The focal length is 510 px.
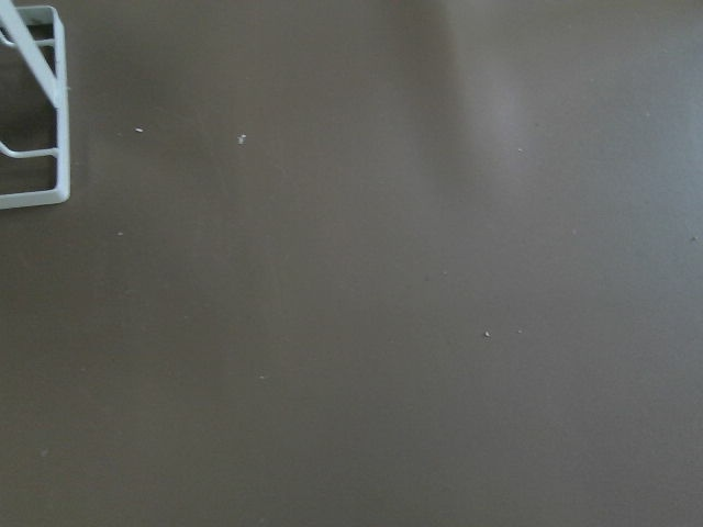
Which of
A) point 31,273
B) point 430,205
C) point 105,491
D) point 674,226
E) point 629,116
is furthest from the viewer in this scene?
point 629,116

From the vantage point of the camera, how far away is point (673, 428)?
0.318 meters

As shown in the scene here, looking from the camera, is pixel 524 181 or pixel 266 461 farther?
pixel 524 181

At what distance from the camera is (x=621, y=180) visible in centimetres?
36.7

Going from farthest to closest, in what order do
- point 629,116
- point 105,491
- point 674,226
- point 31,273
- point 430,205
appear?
point 629,116, point 674,226, point 430,205, point 31,273, point 105,491

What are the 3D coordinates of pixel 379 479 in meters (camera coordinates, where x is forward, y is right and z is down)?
(0.281, 0.015, 0.117)

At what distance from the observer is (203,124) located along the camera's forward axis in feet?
1.071

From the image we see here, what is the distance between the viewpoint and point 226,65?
0.342m

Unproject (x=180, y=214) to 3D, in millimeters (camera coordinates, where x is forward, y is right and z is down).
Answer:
(307, -103, -31)

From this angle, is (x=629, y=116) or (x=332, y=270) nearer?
(x=332, y=270)

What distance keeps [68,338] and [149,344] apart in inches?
1.67

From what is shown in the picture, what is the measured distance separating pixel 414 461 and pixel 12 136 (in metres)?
0.303

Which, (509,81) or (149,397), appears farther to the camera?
(509,81)

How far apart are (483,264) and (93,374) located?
0.779 feet

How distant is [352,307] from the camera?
307 millimetres

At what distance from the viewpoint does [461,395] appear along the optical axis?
0.991 ft

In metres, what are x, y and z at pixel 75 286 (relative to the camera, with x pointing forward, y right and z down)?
(0.285, -0.154, 0.011)

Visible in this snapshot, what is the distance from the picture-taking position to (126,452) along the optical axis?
0.866 feet

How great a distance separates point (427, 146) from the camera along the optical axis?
34.9cm

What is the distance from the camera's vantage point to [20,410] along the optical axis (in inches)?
10.31

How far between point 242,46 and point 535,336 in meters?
0.273

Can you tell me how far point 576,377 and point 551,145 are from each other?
0.163m

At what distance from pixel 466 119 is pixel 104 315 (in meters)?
0.265
